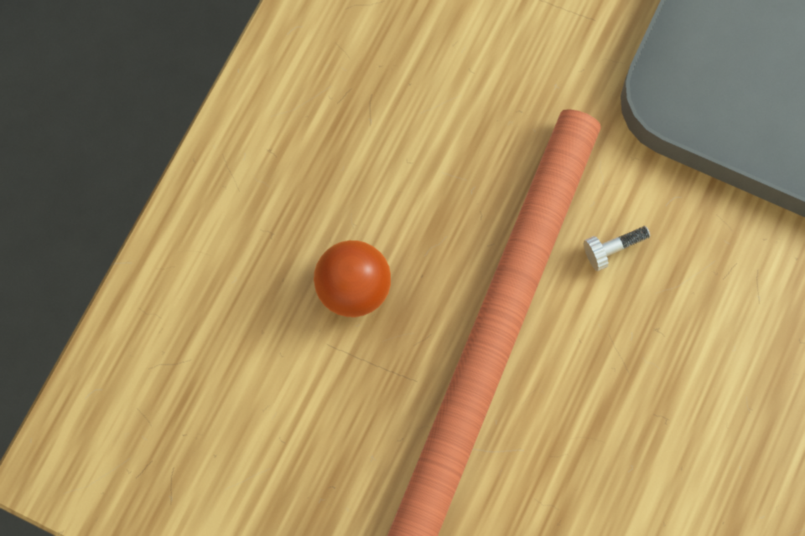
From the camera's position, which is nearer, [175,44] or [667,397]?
[667,397]

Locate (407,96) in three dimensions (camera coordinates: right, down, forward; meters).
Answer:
(0.003, -0.101, 0.875)

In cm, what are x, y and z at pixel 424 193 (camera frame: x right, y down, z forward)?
(1.3, -4.3, 85.8)

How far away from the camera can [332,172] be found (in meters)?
0.861

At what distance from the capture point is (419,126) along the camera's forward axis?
870 millimetres

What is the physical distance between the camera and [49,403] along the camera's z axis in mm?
823

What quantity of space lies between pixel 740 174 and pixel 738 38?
0.306 ft

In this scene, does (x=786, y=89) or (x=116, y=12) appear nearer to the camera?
(x=786, y=89)

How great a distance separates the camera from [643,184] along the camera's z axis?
0.861 m

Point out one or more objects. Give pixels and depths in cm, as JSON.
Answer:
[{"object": "ball", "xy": [352, 278], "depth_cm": 80.0}]

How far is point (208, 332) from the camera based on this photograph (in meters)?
0.834

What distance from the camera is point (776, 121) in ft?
2.850

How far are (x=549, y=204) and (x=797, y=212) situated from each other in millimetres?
147

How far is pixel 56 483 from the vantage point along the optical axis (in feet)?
2.658

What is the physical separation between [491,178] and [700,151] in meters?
0.123

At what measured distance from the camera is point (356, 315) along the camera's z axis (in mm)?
815

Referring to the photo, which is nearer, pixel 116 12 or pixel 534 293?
pixel 534 293

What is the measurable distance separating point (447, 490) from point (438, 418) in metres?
0.040
